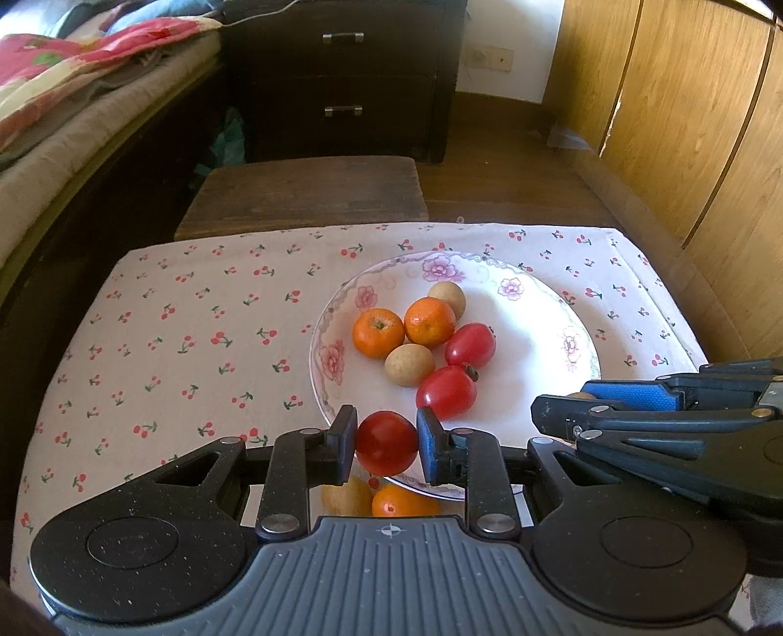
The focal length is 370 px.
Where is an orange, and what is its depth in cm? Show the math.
Position in the image: (379, 332)
Endpoints: (357, 349), (397, 316)
Size in pixels = √((397 − 357)² + (349 − 316)²) = 52 px
Physical size ≈ 3.3 cm
Depth = focal length × physical size ÷ size in pixels = 370 × 3.3 ÷ 52 = 23.5 cm
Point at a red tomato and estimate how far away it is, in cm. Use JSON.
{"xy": [387, 440], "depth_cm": 14.1}
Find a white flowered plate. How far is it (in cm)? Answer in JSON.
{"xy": [544, 345], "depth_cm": 24.7}
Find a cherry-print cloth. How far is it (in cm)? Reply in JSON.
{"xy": [189, 350], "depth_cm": 24.7}
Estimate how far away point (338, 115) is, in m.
0.790
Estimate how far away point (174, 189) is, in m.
0.502
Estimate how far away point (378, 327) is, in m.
0.231
